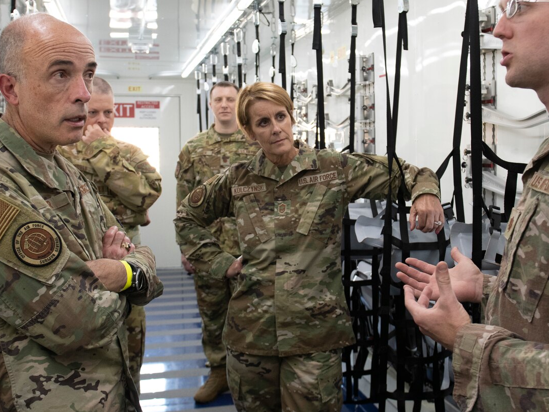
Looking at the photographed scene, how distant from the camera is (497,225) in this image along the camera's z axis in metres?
2.25

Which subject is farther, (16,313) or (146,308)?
(146,308)

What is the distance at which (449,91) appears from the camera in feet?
10.9

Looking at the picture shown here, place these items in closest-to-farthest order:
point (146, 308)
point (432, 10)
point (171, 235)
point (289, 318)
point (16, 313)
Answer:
point (16, 313)
point (289, 318)
point (432, 10)
point (146, 308)
point (171, 235)

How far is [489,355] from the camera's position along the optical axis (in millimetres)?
1028

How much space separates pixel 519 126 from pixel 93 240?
6.58ft

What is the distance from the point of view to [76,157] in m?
3.37

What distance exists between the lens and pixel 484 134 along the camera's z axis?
305cm

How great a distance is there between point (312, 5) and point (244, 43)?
157 cm

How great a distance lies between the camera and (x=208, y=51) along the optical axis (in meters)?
6.49

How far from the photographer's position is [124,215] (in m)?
3.56

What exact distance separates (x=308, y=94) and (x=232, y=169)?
291 cm

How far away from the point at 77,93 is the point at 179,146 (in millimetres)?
7613

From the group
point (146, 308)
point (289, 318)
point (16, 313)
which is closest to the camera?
point (16, 313)

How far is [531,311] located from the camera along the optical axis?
1074mm

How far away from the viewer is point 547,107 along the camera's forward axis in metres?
1.17

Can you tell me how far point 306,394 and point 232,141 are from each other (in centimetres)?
233

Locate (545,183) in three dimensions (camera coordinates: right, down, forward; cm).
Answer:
(51, -4, 107)

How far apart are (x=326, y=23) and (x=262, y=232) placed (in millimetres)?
3372

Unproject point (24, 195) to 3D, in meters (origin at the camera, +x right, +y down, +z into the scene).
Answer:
(-0.60, -0.03, 1.42)

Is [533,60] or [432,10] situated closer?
[533,60]

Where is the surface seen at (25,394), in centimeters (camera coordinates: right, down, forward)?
(-57, 43, 139)

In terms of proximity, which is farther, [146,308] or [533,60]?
[146,308]
